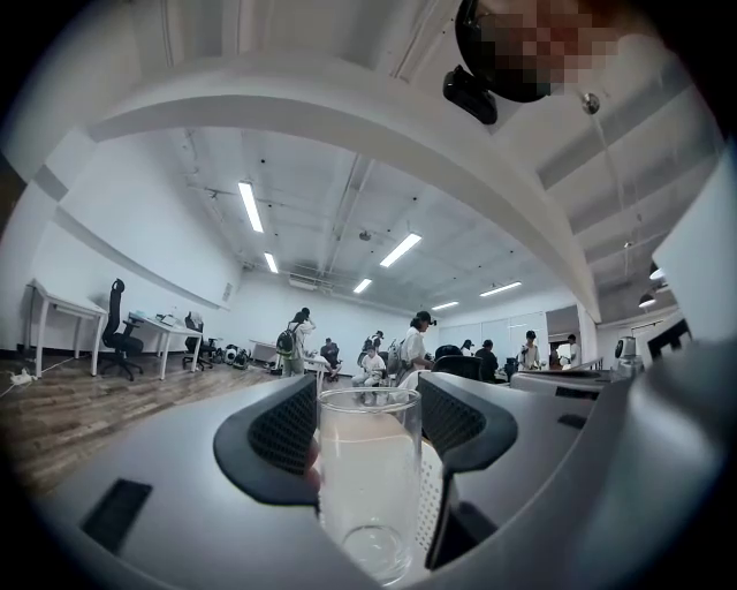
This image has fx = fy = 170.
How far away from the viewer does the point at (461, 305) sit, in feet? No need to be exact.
20 ft
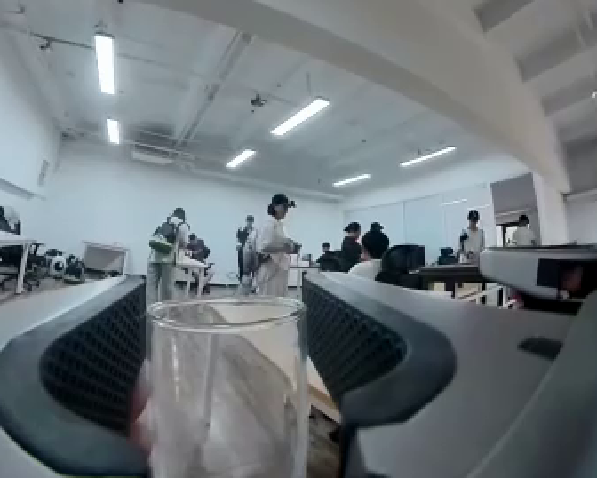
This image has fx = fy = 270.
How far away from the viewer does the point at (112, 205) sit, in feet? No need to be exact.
17 ft
